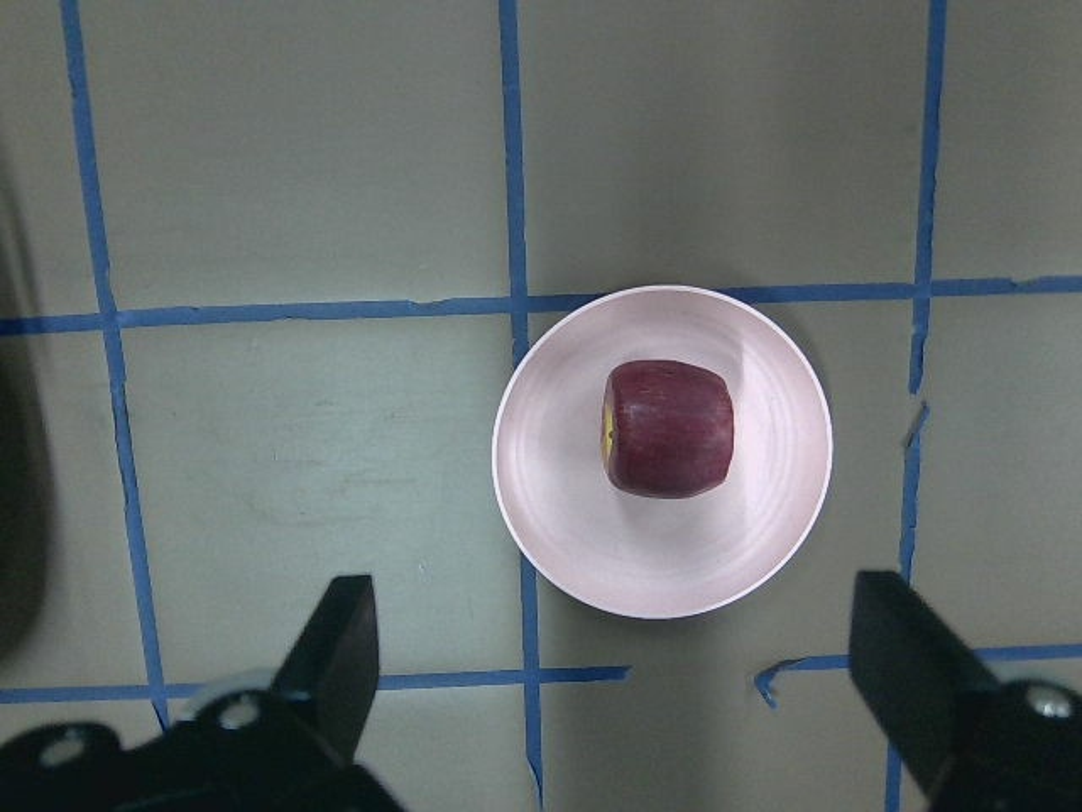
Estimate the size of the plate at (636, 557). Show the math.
Real size ≈ 19.5 cm
Edges: (541, 572), (782, 332)
Size in the image = √((782 − 541)² + (572 − 332)²) = 340 px
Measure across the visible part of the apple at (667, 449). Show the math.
Real size ≈ 7.2 cm
Edges: (667, 361), (667, 498)
Size in the image = 498 − 361 = 137 px
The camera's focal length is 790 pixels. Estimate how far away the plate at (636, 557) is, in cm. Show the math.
Depth = focal length × real size / size in the image = 790 × 19.5 / 340 = 45.3 cm
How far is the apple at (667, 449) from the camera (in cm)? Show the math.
Depth = focal length × real size / size in the image = 790 × 7.2 / 137 = 41.5 cm
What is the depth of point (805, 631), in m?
0.505
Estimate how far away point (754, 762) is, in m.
0.521
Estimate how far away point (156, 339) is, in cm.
46.0
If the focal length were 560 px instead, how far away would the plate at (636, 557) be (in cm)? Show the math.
Depth = focal length × real size / size in the image = 560 × 19.5 / 340 = 32.1 cm
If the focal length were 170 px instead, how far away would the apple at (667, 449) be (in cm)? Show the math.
Depth = focal length × real size / size in the image = 170 × 7.2 / 137 = 8.9 cm
